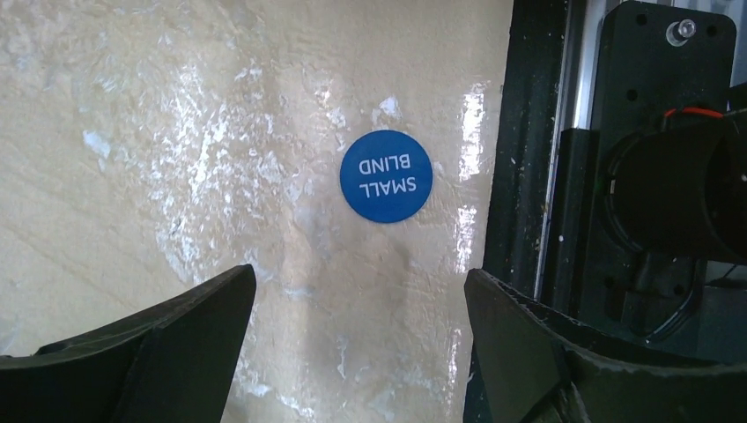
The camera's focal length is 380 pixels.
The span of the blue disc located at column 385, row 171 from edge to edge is 0.05 metres.
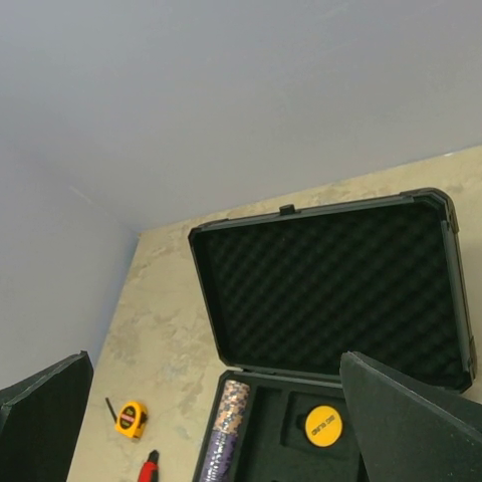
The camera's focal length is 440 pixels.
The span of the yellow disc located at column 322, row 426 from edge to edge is 0.04 metres.
